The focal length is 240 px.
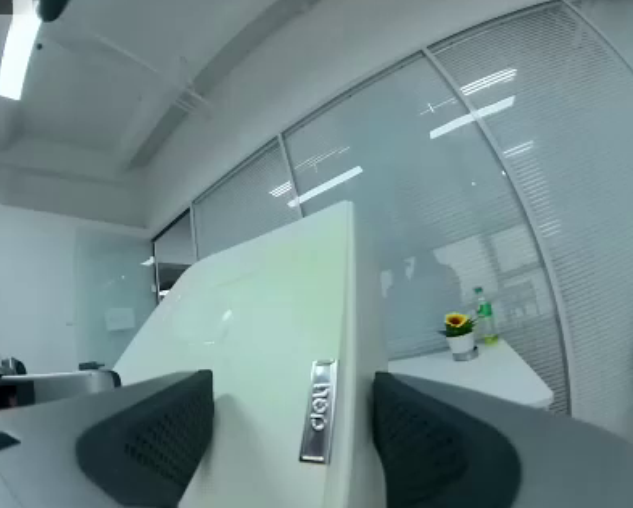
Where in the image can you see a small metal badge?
[321, 412]

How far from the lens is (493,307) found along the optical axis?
3.054 feet

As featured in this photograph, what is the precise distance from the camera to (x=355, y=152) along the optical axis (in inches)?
52.32

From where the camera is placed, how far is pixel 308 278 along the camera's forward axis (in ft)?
0.41

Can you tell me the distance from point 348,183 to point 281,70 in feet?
4.00

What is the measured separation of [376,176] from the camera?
1.26 m

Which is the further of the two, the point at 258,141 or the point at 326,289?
the point at 258,141

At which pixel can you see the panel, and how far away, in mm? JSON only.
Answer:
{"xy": [258, 333], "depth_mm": 114}

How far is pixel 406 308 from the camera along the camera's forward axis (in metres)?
1.12

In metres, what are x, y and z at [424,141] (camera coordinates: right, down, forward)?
(0.555, -0.572, 1.140)

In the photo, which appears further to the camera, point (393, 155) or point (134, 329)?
point (134, 329)

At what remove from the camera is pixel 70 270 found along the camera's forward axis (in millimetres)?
1586

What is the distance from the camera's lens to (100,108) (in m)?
1.80

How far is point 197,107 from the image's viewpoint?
2.11 meters

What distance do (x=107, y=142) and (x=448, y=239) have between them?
356.2 centimetres

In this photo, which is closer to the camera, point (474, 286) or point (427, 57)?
point (474, 286)

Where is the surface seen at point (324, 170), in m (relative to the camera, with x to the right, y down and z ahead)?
(0.052, -0.502, 1.422)

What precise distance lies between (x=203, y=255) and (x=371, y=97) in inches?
67.48

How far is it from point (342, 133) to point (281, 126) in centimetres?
49.7
